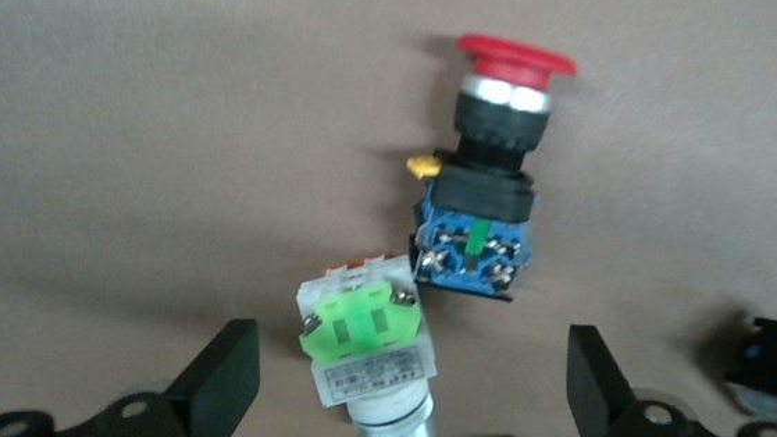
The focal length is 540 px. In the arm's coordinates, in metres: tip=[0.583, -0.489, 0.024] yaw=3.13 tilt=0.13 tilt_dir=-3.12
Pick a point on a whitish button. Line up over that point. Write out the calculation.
Whitish button: pixel (364, 350)
Where the gripper would land: (413, 356)
Error right in the picture ≈ -0.014 m
Error up in the picture ≈ 0.003 m
Picture right, in the arm's axes = (cos(yaw), sin(yaw)) = (cos(3.13), sin(3.13)) = (-1.000, 0.012)
Picture up, in the arm's axes = (-sin(yaw), cos(yaw)) = (-0.012, -1.000)
Move = error right × picture right + error up × picture up = -0.014 × (-1.000, 0.012) + 0.003 × (-0.012, -1.000) = (0.014, -0.003) m
New position = tip + move = (0.583, -0.489) + (0.014, -0.003) = (0.597, -0.492) m
Distance to move = √(0.014² + (-0.003)²) = 0.014 m
Lined up before the move (within 0.02 m)? 0.014 < 0.02, so yes
